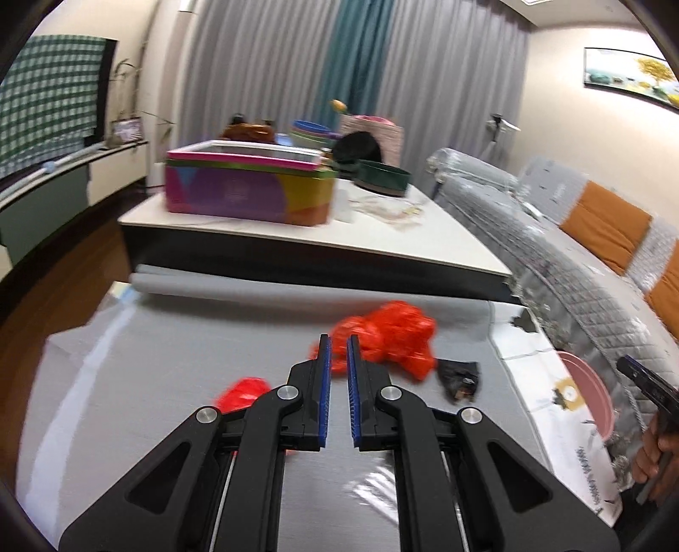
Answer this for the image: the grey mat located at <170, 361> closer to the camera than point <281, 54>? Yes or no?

Yes

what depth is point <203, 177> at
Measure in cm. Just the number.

28.1

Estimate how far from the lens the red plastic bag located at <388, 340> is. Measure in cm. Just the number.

26.8

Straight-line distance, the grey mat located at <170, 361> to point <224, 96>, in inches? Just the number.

84.6

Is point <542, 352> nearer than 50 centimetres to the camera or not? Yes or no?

Yes

